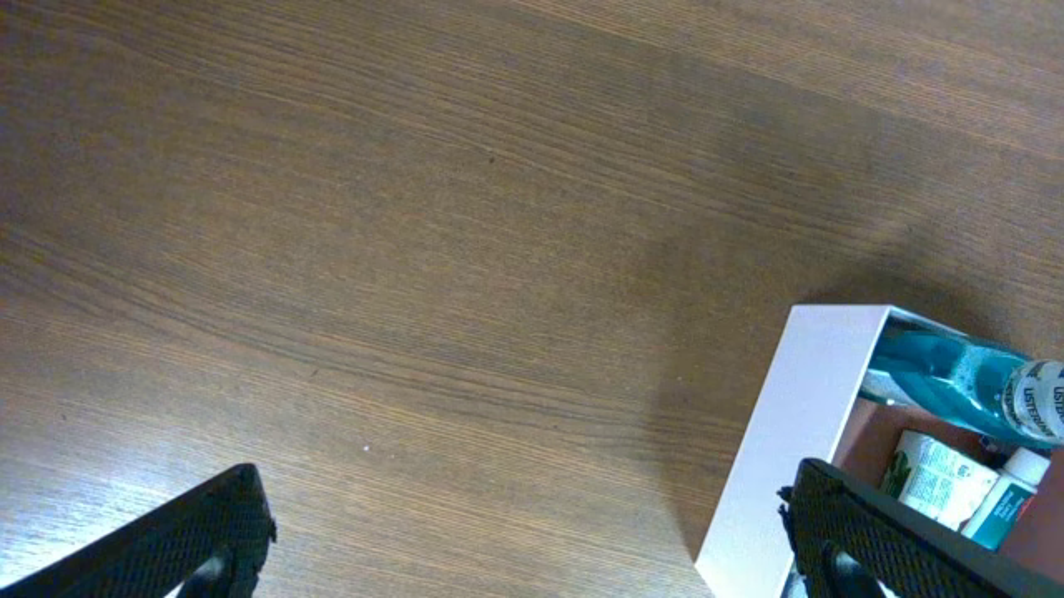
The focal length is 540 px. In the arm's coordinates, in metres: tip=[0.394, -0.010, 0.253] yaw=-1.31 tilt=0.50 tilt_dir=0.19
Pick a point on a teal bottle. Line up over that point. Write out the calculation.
Teal bottle: at (976, 382)
Spot straight below the gripper: (515, 367)
Offset right in the image ~ 0.195 m
Offset up in the image ~ 0.006 m (measured parallel to the ground, though from here the point appears below the landing spot)
Image right, in the arm's axes = (cos(yaw), sin(yaw)) = (cos(-1.31), sin(-1.31)) = (0.258, -0.966)
Image up, in the arm's axes = (-sin(yaw), cos(yaw)) = (0.966, 0.258)
Move = offset right * image right + offset up * image up = 0.195 * (0.258, -0.966) + 0.006 * (0.966, 0.258) = (0.056, -0.187) m
Goal = tip + move = (0.394, -0.010) + (0.056, -0.187) = (0.450, -0.197) m
Length of the move = sqrt(0.056**2 + (-0.187)**2) = 0.195 m
Lined up already (within 0.02 m)? 0.195 >= 0.02, so no
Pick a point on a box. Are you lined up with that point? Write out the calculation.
Box: at (810, 421)
Spot straight below the gripper: (515, 367)
Offset right in the image ~ 0.164 m
Offset up in the image ~ -0.023 m
Image right, in the arm's axes = (cos(yaw), sin(yaw)) = (cos(-1.31), sin(-1.31)) = (0.258, -0.966)
Image up, in the arm's axes = (-sin(yaw), cos(yaw)) = (0.966, 0.258)
Move = offset right * image right + offset up * image up = 0.164 * (0.258, -0.966) + (-0.023) * (0.966, 0.258) = (0.020, -0.164) m
Goal = tip + move = (0.394, -0.010) + (0.020, -0.164) = (0.414, -0.174) m
Length of the move = sqrt(0.020**2 + (-0.164)**2) = 0.165 m
Lined up (within 0.02 m)? 0.165 >= 0.02, so no
